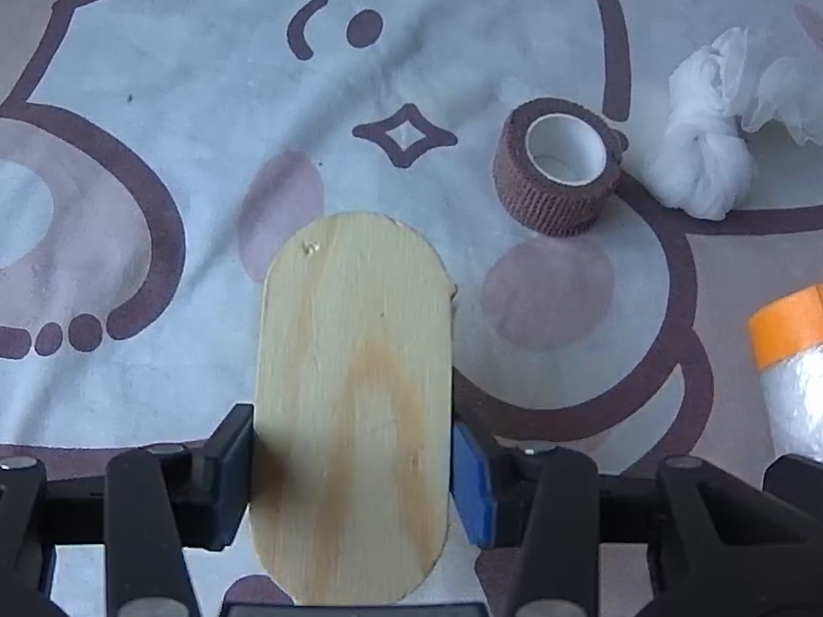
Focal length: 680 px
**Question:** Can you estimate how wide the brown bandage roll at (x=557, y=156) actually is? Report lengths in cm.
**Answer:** 4.1 cm.

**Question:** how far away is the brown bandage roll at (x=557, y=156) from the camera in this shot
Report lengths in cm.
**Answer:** 22.8 cm.

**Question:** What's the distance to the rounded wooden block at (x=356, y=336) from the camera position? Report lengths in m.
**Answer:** 0.146 m.

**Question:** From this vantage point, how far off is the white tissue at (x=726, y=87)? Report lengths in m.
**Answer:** 0.216 m.

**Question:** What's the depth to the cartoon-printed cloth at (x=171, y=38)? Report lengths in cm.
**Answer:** 26.9 cm.

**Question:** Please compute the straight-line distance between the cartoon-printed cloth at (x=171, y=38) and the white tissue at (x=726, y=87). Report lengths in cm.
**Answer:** 22.4 cm.

